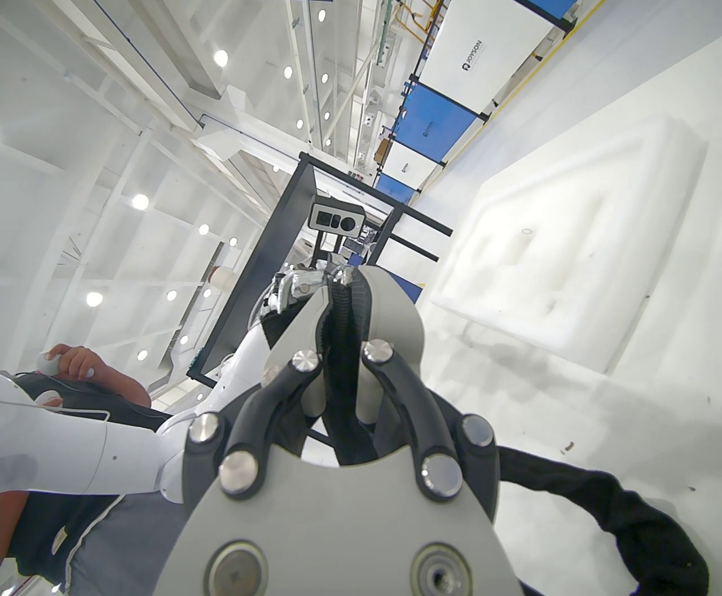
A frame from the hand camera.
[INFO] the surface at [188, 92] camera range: 3.3 m
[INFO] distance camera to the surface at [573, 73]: 1.6 m
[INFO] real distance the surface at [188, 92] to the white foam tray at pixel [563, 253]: 4.5 m
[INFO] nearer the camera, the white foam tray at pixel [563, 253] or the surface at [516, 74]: the white foam tray at pixel [563, 253]
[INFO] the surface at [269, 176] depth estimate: 5.0 m
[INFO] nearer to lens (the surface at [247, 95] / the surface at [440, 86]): the surface at [440, 86]
